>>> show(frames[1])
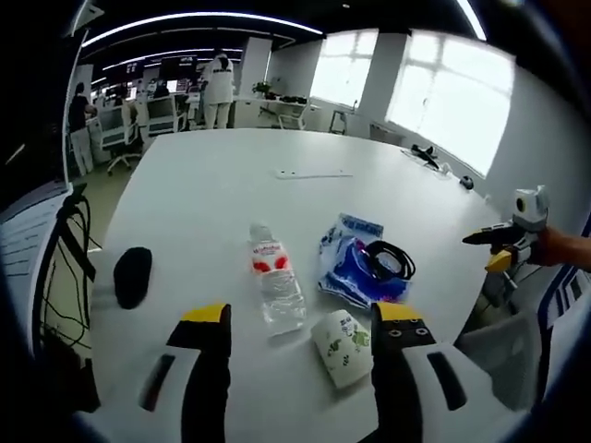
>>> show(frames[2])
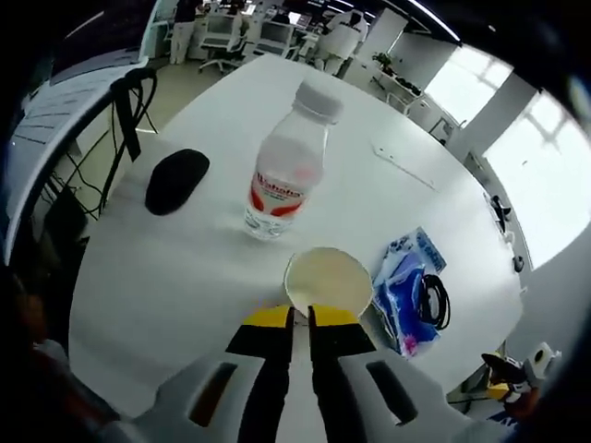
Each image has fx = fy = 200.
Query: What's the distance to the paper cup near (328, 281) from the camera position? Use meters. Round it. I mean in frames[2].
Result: From the lens, the paper cup near (328, 281) is about 0.14 m away.
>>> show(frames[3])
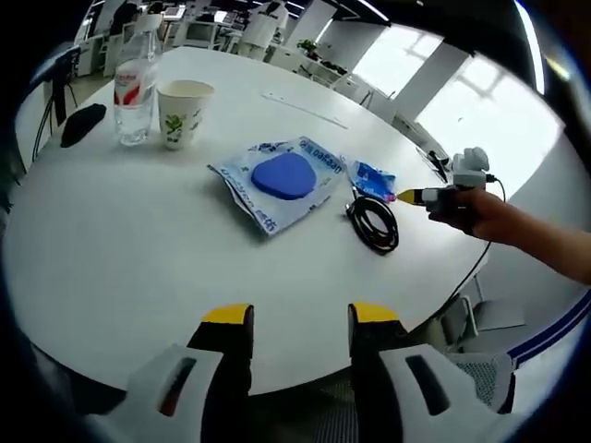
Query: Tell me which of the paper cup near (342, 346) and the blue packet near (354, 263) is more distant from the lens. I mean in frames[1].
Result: Between the paper cup near (342, 346) and the blue packet near (354, 263), the more distant from the lens is the blue packet.
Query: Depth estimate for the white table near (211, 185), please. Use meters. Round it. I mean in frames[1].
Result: The camera's distance to the white table near (211, 185) comes out to 0.45 m.
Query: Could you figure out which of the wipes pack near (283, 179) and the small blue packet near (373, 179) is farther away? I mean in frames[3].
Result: Of the wipes pack near (283, 179) and the small blue packet near (373, 179), the more distant from the viewpoint is the small blue packet.
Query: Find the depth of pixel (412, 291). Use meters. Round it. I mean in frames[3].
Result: The camera's distance to pixel (412, 291) comes out to 0.27 m.
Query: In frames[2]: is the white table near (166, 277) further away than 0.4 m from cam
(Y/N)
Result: N
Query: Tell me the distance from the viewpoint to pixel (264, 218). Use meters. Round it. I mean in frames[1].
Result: Pixel (264, 218) lies at roughly 0.38 m from the camera.
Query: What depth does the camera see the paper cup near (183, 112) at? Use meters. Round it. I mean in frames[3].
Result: The range from the camera to the paper cup near (183, 112) is 0.16 m.
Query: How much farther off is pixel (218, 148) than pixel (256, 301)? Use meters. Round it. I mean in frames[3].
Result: Seen from the camera, pixel (218, 148) lies further off than pixel (256, 301) by about 0.08 m.
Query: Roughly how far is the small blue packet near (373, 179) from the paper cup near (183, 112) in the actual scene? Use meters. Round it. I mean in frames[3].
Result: The straight-line distance between the small blue packet near (373, 179) and the paper cup near (183, 112) is 0.37 m.
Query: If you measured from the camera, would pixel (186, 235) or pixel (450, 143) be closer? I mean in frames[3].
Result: Comparing how far pixel (186, 235) and pixel (450, 143) are from the camera, the nearer is pixel (186, 235).
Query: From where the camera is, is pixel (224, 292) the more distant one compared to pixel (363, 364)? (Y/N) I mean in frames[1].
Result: Y
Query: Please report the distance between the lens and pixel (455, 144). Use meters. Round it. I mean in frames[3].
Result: Pixel (455, 144) has a depth from the camera of 1.80 m.
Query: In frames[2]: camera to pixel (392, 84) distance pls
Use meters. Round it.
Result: The estimated depth of pixel (392, 84) from the camera is 2.47 m.
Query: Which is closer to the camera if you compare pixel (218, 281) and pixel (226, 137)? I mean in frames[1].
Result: Of pixel (218, 281) and pixel (226, 137), nearest the camera position is pixel (218, 281).
